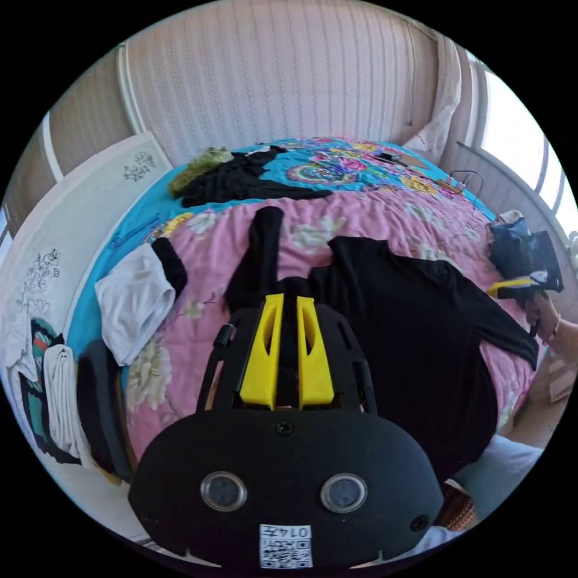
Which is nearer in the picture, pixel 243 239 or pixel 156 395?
pixel 156 395

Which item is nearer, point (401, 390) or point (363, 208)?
point (401, 390)

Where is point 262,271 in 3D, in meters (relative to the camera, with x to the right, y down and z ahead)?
(-0.075, -0.062, 0.434)

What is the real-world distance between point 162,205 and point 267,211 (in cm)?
92.2

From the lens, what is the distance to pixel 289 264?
1.520 feet

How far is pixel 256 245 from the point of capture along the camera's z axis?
48.1 centimetres

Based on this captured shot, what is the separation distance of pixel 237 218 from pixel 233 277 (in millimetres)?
292

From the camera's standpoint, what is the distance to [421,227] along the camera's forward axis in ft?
1.732

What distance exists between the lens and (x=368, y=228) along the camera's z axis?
527mm

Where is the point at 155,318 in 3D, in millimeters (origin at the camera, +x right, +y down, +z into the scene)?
(-370, 65, 369)

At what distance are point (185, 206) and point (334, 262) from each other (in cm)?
87.3

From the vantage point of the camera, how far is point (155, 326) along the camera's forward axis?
0.376 metres

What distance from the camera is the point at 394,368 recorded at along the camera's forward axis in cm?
30.4

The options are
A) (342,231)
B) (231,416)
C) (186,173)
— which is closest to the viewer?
(231,416)

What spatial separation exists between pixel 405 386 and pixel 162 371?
1.875ft

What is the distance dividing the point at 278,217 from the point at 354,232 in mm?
260

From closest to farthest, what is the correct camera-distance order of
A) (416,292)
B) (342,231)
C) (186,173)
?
1. (416,292)
2. (342,231)
3. (186,173)

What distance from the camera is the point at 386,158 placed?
1004 mm

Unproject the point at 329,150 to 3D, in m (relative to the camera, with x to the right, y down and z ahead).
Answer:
(0.314, -1.206, 1.093)

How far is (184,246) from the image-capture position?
55.2 centimetres

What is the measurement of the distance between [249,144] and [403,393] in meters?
2.313

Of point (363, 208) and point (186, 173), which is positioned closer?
point (363, 208)

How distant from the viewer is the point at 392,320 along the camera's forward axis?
1.197 ft
